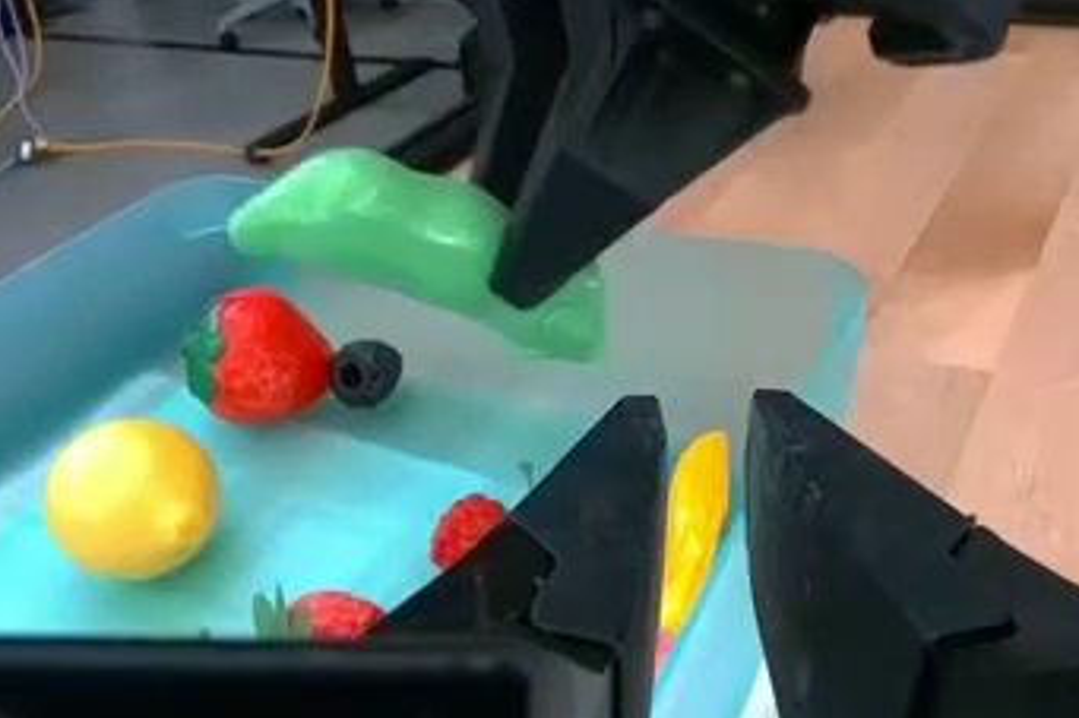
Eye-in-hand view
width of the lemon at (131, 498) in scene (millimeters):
43
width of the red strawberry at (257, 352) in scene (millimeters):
42
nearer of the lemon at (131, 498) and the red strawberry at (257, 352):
lemon
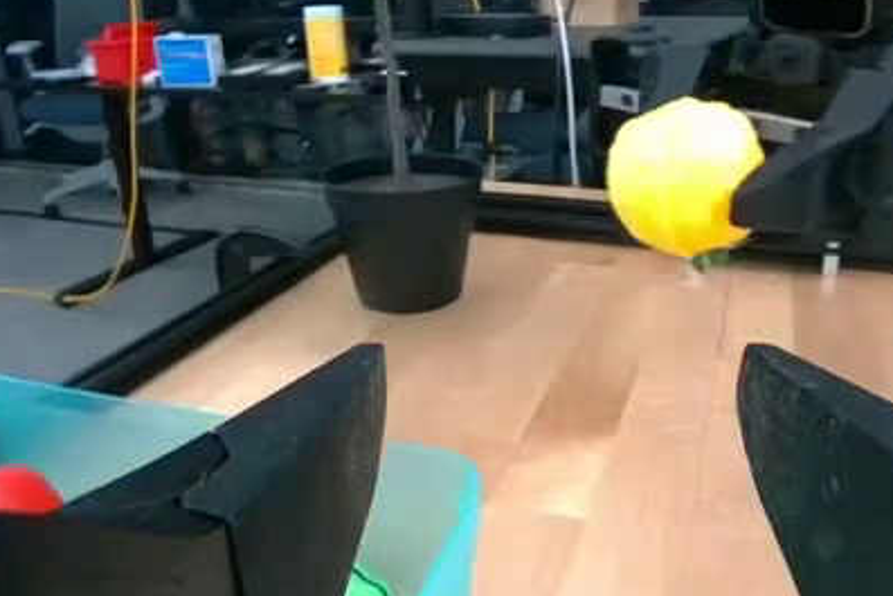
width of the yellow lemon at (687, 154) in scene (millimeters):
41
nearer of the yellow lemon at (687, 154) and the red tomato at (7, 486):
yellow lemon
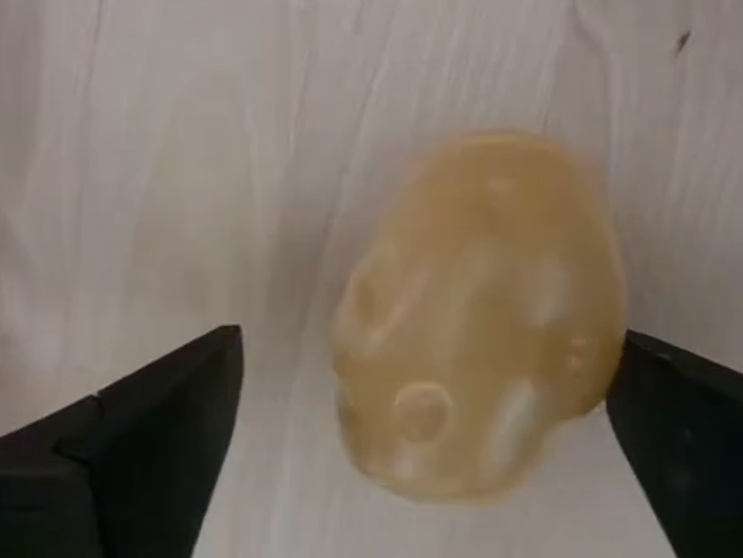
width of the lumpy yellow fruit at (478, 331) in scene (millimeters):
45
